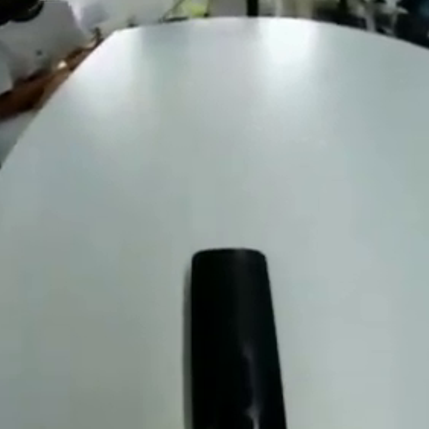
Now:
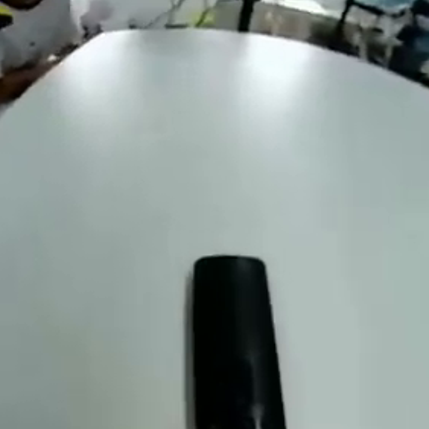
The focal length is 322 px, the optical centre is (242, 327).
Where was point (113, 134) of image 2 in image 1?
[141, 133]
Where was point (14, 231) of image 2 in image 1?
[56, 242]
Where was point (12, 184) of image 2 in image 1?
[44, 195]
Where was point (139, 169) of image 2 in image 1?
[177, 165]
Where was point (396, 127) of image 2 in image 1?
[415, 98]
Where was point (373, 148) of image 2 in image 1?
[399, 122]
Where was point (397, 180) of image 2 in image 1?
[428, 153]
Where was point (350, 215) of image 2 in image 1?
[392, 192]
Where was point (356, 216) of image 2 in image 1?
[398, 193]
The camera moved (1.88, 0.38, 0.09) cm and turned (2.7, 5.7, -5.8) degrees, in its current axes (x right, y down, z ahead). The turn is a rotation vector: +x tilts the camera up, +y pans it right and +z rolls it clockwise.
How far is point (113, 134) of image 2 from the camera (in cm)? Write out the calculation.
Match in image 1: (141, 133)
Lens distortion: too large to triangulate
Estimated depth ≈ 21.5 cm
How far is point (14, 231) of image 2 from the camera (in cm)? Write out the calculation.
Match in image 1: (56, 242)
Lens distortion: too large to triangulate
Estimated depth ≈ 16.1 cm
